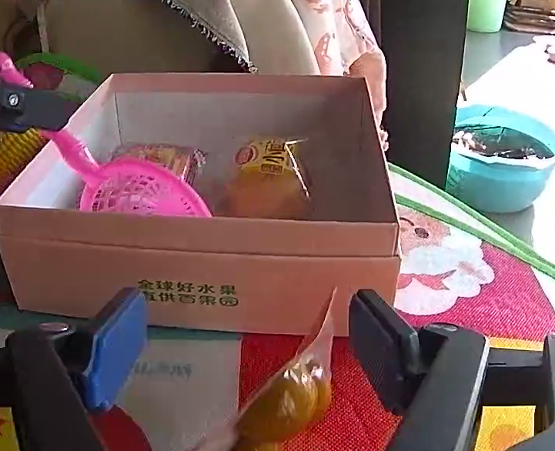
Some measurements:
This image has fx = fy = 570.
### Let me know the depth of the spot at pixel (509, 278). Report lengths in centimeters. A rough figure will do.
34

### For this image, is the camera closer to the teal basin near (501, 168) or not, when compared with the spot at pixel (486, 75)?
Yes

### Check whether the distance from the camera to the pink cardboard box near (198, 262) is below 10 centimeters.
No

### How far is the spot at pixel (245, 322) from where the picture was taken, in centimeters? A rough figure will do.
28

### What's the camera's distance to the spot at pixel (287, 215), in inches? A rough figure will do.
13

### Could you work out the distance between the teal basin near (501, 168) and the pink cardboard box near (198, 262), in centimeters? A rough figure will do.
116

